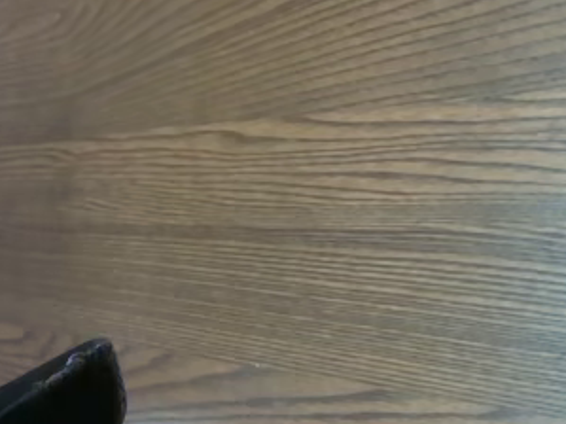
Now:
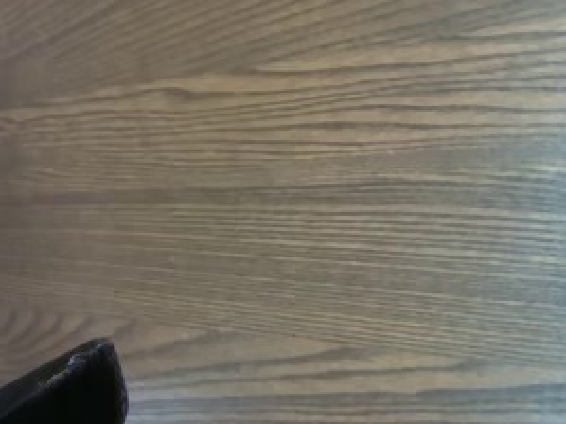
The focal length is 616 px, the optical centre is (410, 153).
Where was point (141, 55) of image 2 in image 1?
[199, 99]
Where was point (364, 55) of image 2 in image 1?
[413, 111]
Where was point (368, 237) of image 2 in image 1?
[407, 283]
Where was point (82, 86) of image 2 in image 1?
[140, 124]
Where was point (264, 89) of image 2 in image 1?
[315, 137]
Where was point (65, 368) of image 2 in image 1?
on the gripper
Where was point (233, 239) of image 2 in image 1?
[275, 277]
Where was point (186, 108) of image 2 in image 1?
[239, 151]
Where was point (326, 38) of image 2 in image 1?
[377, 93]
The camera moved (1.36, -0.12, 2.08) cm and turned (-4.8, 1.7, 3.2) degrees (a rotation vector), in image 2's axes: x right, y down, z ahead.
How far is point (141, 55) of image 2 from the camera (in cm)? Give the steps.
Same point in image 1: (199, 99)
Lens distortion: small
With the camera's turn undone = (199, 99) rotated by (4.8, -1.7, -3.2) degrees = (172, 58)
Parallax in x = 172 - 141 = 31 px
Pixels from centre = 172 - 410 = -238 px
Depth = (focal length · move right - pixels from centre · move ahead) / parallax = (616 · 1.36 - (-238) · 2.08) / 31 = (837.76 - (-495.04)) / 31 = 1332.8 / 31 = 43.0 cm
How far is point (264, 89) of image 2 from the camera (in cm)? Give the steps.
Same point in image 1: (315, 137)
Lens distortion: small
With the camera's turn undone = (315, 137) rotated by (4.8, -1.7, -3.2) degrees = (293, 91)
Parallax in x = 293 - 264 = 29 px
Pixels from centre = 293 - 410 = -117 px
Depth = (focal length · move right - pixels from centre · move ahead) / parallax = (616 · 1.36 - (-117) · 2.08) / 29 = (837.76 - (-243.36)) / 29 = 1081.12 / 29 = 37.3 cm
